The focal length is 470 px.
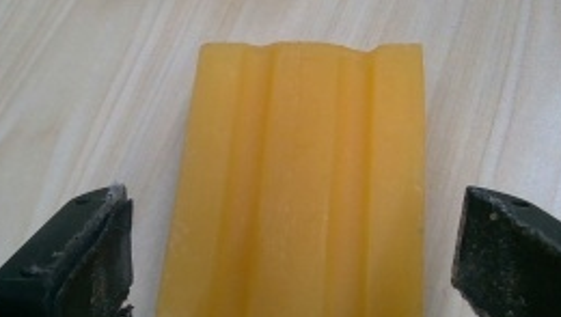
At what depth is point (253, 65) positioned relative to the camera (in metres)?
0.150

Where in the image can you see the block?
(296, 229)

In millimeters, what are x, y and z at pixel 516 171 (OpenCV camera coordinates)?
(79, 5, 161)

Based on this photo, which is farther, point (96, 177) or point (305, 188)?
point (96, 177)

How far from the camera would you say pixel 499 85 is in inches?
6.81

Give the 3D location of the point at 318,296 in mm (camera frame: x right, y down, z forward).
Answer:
(10, 36, 121)

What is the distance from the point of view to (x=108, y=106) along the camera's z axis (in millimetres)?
185

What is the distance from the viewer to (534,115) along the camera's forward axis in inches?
6.61

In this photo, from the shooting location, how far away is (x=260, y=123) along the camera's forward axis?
0.463 feet

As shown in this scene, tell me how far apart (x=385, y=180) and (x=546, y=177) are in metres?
0.066

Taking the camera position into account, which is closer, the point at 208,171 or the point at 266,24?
the point at 208,171

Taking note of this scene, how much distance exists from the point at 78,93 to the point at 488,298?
166mm

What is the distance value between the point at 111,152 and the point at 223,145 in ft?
0.204

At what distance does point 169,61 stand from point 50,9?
66 millimetres

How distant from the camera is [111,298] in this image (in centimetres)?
8.2

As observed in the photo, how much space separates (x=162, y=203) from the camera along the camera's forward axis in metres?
0.168

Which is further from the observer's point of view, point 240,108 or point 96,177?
point 96,177

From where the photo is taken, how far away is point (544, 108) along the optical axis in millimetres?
168
